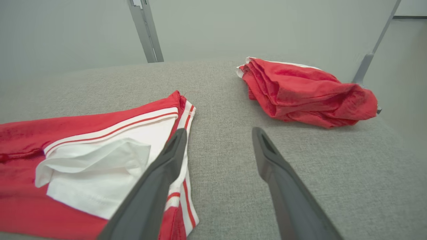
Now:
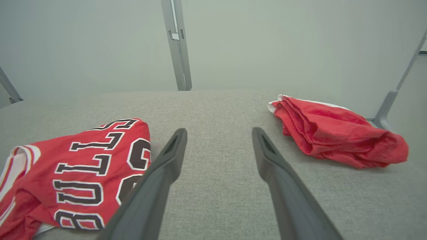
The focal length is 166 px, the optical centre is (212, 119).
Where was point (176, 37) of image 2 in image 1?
[138, 3]
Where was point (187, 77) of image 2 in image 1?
[158, 50]
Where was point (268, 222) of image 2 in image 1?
[227, 191]
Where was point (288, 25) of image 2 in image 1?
out of view
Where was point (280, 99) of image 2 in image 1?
[247, 62]
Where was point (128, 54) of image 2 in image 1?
[86, 27]
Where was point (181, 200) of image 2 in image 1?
hidden
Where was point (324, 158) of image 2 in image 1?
[291, 120]
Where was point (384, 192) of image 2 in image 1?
[351, 150]
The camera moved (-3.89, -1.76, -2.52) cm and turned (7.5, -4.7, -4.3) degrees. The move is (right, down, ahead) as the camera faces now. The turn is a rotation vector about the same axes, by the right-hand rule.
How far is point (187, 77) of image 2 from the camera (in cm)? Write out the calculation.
Same point in image 1: (158, 50)
Lens distortion: small
Without the rotation = (158, 50) rotated by (-7.5, 4.7, 4.3) degrees = (179, 72)
Disparity in x = 179 - 187 = -8 px, too small to triangulate
Estimated depth ≈ 79.4 cm
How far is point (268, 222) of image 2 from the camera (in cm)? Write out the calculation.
Same point in image 1: (227, 191)
Lens distortion: small
Without the rotation = (227, 191) rotated by (-7.5, 4.7, 4.3) degrees = (236, 221)
Disparity in x = 236 - 268 = -32 px
Pixels from centre = 236 - 212 = 24 px
Depth = (focal length * move right - pixels from centre * move ahead) / disparity = (166 * (-3.89) - 24 * (-2.52)) / (-32) = (-645.74 - (-60.48)) / (-32) = -585.26 / (-32) = 18.3 cm
